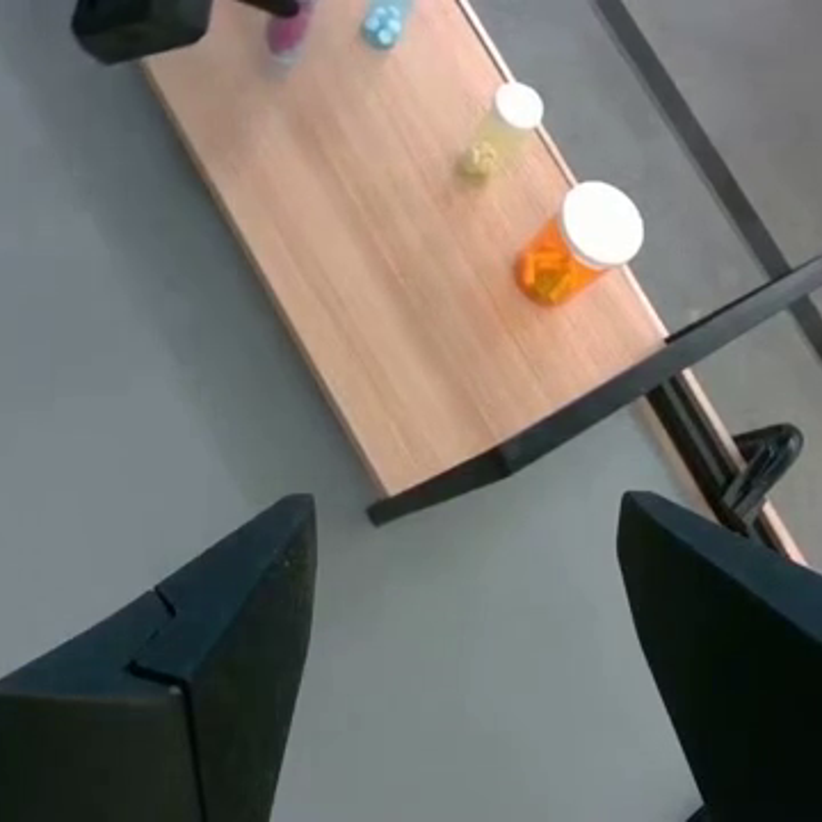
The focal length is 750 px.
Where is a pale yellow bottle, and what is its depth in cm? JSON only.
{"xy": [514, 117], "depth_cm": 37.4}
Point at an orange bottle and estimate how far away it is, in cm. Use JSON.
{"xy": [585, 243], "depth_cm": 36.1}
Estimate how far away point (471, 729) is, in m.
0.396
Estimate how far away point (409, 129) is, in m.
0.425
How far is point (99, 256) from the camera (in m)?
0.399
